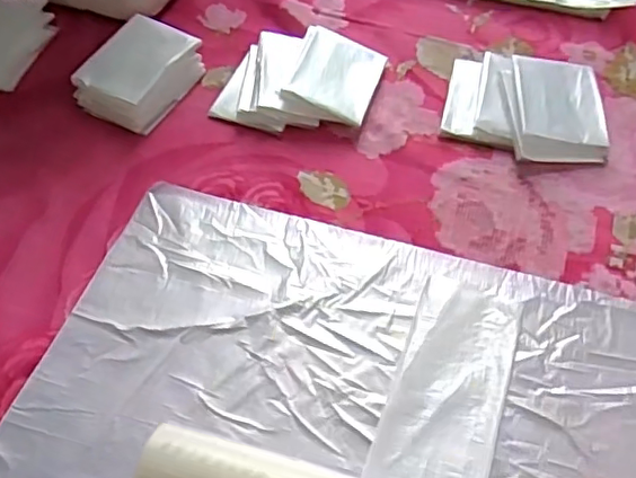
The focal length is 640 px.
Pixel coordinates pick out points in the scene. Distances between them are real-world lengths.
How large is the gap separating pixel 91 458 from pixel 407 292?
0.673ft

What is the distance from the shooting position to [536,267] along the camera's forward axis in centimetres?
40.6

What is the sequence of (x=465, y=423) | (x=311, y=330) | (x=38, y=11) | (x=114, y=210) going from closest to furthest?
(x=465, y=423), (x=311, y=330), (x=114, y=210), (x=38, y=11)

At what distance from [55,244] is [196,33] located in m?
0.225

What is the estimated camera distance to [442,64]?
513 mm

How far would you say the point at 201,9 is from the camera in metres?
0.562

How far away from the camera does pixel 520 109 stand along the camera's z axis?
452 millimetres

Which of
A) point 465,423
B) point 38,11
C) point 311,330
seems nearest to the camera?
point 465,423

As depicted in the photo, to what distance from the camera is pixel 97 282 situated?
1.357 feet

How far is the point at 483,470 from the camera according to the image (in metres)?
0.336

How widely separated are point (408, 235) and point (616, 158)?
0.536 ft

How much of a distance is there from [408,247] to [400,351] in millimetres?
74

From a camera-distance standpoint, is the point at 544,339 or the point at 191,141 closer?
the point at 544,339

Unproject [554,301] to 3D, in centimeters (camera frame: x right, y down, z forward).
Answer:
(14.5, 3.8, 39.2)

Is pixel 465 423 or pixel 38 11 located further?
pixel 38 11

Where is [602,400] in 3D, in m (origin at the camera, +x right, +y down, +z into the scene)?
(0.159, 0.090, 0.356)

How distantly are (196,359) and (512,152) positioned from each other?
0.262 meters

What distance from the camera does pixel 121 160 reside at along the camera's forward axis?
1.543ft

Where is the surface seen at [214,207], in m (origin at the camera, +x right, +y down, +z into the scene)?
(-0.072, -0.022, 0.443)

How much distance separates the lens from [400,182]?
45.0cm

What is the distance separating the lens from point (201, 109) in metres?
0.499

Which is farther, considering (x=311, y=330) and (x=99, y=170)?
(x=99, y=170)

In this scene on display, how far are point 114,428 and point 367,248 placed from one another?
0.188 meters
